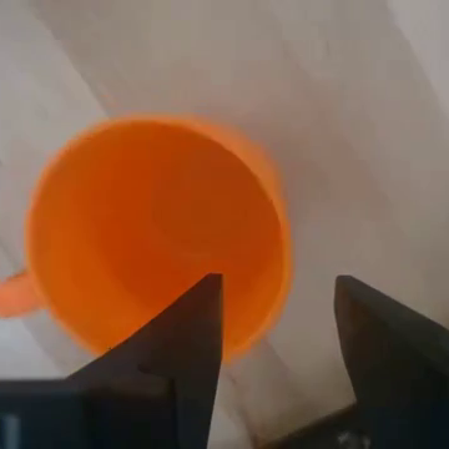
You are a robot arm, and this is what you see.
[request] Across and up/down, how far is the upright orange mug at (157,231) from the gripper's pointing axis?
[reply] left by 5.8 centimeters, down by 2.1 centimeters
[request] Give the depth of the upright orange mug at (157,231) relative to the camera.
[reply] 20.8 centimeters
